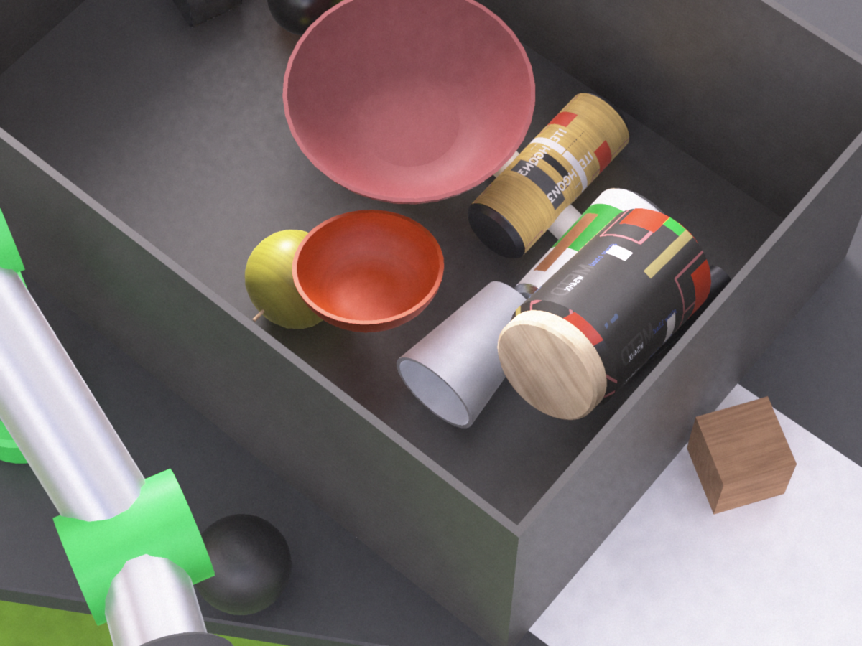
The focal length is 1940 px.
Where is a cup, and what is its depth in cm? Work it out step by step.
Pixel: (462, 357)
Edges: (444, 321), (503, 380)
Apparent size = √((503 - 444)² + (380 - 321)²) = 83 px
Actual size ≈ 5.8 cm
Distance = focal length × actual size / apparent size = 1940 × 5.8 / 83 = 135.6 cm
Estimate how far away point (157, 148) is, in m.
1.476
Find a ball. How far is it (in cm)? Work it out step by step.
Pixel: (245, 564)
Edges: (239, 614), (249, 515)
Apparent size = √((249 - 239)² + (614 - 515)²) = 100 px
Actual size ≈ 6.5 cm
Distance = focal length × actual size / apparent size = 1940 × 6.5 / 100 = 126.1 cm
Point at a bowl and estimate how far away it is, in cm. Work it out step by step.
Pixel: (409, 97)
Edges: (284, 101), (534, 101)
Apparent size = 534 - 284 = 250 px
Actual size ≈ 17.3 cm
Distance = focal length × actual size / apparent size = 1940 × 17.3 / 250 = 134.2 cm
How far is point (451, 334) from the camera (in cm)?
133.2
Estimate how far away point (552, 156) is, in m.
1.409
